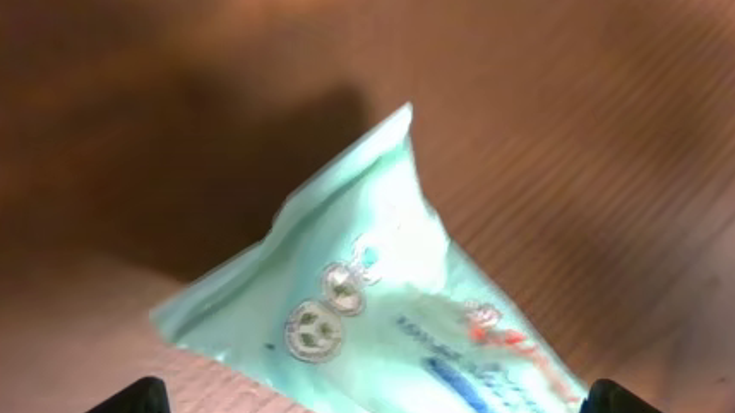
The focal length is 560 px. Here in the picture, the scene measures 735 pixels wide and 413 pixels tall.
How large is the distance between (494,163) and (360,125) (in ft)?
0.169

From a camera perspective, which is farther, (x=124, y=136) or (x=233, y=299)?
(x=124, y=136)

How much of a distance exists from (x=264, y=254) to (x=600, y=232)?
14.0 centimetres

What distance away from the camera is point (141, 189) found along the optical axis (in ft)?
0.496

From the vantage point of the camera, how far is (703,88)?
0.241 m

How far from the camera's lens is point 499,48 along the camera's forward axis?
19.8 cm

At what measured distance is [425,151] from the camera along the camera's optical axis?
185mm

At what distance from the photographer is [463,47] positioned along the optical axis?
0.193 m

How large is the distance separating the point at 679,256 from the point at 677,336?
3.4cm

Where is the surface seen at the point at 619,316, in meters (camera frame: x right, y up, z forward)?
(0.099, -0.043, 0.216)

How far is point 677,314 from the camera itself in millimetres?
230

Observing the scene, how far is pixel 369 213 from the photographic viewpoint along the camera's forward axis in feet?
0.493

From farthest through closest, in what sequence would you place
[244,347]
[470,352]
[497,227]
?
[497,227] → [470,352] → [244,347]

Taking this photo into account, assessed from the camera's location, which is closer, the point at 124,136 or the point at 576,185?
the point at 124,136

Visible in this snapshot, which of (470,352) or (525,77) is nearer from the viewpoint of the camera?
(470,352)

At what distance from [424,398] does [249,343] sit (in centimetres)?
4.3

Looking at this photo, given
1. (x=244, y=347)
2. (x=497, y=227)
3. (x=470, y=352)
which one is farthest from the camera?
(x=497, y=227)

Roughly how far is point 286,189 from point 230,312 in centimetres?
5.0

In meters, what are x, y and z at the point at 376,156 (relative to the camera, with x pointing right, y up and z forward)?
(0.002, 0.014, 0.154)

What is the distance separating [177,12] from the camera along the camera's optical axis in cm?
15.7

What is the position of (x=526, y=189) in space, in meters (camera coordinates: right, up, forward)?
(0.058, 0.006, 0.201)

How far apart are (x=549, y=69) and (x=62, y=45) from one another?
6.30 inches

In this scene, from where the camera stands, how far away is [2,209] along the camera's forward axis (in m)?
0.138
